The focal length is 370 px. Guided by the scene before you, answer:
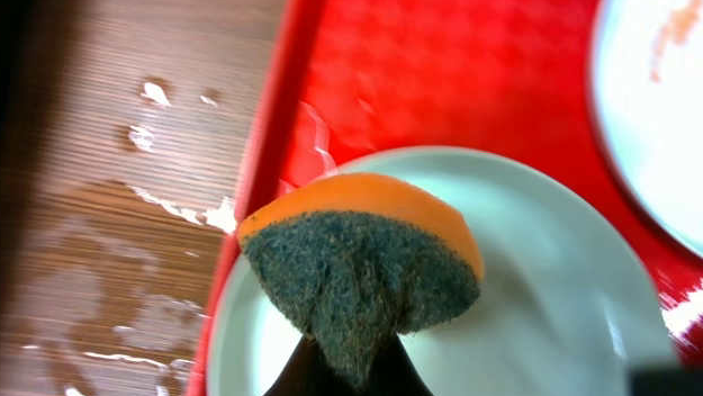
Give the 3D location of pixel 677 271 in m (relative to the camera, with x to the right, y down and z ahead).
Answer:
(0.150, 0.034, 0.165)

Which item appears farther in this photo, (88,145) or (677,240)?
(88,145)

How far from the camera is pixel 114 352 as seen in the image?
0.574ft

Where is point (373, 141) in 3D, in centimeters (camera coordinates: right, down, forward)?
(1.1, -2.7, 17.6)

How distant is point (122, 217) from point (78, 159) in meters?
0.04

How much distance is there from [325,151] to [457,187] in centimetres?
6.4

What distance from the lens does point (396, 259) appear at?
2.97 inches

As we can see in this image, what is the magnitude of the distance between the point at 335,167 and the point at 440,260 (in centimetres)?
10.6

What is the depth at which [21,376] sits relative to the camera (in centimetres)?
17.6

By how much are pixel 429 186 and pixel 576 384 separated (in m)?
0.11

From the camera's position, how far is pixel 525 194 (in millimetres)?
158

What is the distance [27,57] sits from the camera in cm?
18.9

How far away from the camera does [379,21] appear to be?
18.0 centimetres

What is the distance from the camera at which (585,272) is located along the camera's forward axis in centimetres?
15.8

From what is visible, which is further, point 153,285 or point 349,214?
point 153,285

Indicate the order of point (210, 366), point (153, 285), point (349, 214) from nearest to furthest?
point (349, 214) < point (210, 366) < point (153, 285)

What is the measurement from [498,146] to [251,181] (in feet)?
0.38

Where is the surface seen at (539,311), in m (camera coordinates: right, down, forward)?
(0.085, 0.051, 0.164)

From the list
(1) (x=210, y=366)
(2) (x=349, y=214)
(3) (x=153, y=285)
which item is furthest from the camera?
(3) (x=153, y=285)

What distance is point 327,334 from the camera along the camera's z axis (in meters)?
0.07

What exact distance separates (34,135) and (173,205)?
83 millimetres

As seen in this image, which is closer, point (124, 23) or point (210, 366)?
point (210, 366)

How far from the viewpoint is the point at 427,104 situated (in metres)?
0.18
